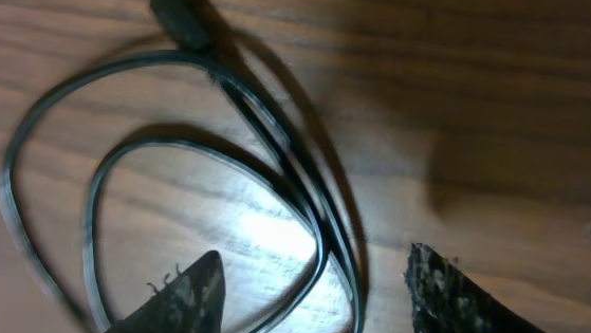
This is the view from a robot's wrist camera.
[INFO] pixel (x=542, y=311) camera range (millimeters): 117
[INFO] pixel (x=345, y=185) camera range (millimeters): 117
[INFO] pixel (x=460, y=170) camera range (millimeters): 106
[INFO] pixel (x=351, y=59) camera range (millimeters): 102
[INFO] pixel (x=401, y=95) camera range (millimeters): 102
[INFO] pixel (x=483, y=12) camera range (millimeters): 89
